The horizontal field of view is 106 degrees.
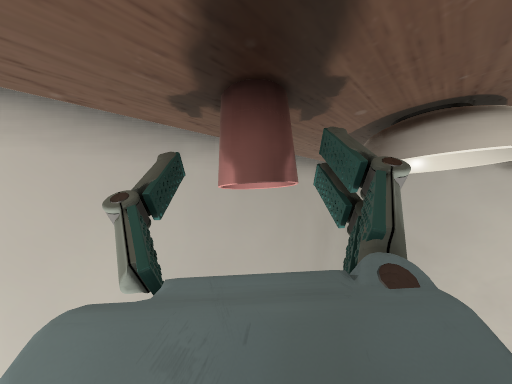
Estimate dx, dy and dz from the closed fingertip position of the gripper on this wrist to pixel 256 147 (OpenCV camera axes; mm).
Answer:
(4, -14, 1)

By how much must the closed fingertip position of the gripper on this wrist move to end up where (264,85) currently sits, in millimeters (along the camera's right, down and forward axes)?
(9, -59, 8)

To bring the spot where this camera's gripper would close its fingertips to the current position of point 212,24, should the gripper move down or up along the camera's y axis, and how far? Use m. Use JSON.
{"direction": "up", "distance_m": 0.066}

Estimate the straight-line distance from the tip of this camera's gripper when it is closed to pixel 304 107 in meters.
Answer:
0.10

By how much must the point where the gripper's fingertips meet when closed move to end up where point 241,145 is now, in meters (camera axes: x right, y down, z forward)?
(-0.007, -0.016, 0.004)

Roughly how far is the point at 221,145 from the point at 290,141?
0.05 meters

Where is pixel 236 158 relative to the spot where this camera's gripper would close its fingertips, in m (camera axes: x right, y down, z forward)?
(-0.010, -0.007, 0.004)

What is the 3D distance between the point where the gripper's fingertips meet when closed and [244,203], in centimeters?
17.6

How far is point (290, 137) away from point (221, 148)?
0.174 ft

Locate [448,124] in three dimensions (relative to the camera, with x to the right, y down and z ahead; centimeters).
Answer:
(16.5, -5.8, 16.5)

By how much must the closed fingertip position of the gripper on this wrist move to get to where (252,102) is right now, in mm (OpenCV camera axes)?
(1, -46, 5)

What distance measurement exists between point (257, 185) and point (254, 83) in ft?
0.29

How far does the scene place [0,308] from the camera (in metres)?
0.14

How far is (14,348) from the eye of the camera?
140 mm

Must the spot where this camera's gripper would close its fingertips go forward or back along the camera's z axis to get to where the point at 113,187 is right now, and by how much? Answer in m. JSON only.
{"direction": "forward", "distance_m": 0.058}

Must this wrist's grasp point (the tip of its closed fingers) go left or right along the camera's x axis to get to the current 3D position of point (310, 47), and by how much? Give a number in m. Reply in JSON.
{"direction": "right", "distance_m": 0.035}

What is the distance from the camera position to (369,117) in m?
0.22

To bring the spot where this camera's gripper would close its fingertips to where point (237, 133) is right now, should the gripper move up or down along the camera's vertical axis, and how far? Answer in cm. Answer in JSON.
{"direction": "up", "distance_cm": 2.5}

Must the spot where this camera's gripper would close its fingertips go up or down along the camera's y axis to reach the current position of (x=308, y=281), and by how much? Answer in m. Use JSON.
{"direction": "down", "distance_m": 0.036}

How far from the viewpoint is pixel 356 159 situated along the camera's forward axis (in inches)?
3.55
